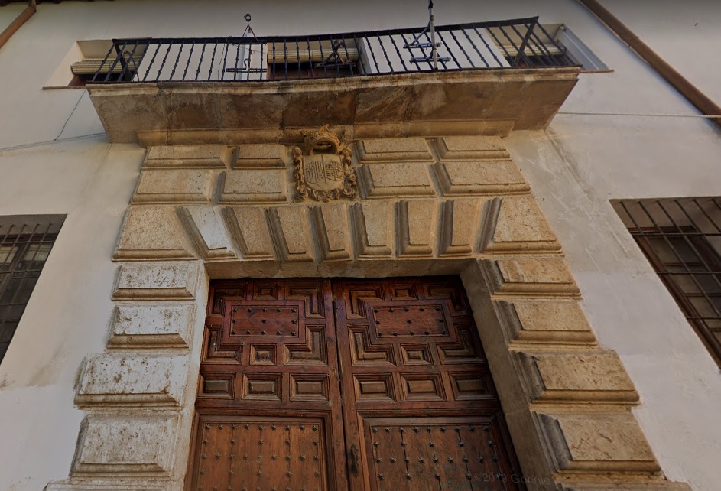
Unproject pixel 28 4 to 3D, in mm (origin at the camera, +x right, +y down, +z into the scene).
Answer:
(-4074, -2952, 4883)

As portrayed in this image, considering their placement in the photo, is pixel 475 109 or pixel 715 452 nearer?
pixel 715 452

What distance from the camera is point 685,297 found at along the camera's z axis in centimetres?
262

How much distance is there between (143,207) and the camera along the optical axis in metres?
2.81

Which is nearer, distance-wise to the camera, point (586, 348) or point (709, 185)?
point (586, 348)

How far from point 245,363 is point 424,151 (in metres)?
2.04

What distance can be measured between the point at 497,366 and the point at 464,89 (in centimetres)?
207

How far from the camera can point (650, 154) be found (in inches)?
129

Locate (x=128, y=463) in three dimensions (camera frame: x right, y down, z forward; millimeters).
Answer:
(-1096, 1026, 1876)

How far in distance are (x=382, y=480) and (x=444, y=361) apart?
77cm

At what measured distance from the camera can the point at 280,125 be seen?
3.21 meters

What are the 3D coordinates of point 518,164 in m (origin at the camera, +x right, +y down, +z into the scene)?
(1.27, -0.65, 3.20)

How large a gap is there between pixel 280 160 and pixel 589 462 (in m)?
2.67

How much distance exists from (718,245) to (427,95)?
2.43 meters

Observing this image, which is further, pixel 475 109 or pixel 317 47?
pixel 317 47

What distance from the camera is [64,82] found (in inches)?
168

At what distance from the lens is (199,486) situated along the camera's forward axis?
205 centimetres

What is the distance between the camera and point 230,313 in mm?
2678

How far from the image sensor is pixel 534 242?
2639 mm

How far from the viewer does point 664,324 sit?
2354 mm

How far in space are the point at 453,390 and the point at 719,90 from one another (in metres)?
4.16

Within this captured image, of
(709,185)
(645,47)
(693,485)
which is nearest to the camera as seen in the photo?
(693,485)

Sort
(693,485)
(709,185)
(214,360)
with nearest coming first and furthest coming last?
(693,485), (214,360), (709,185)
